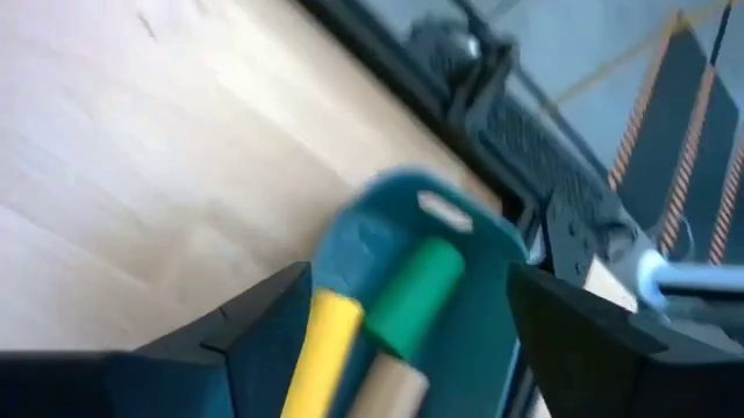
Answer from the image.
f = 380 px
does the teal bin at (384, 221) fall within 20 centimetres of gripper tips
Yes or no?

Yes.

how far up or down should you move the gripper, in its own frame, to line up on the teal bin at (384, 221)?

2.3 centimetres down.

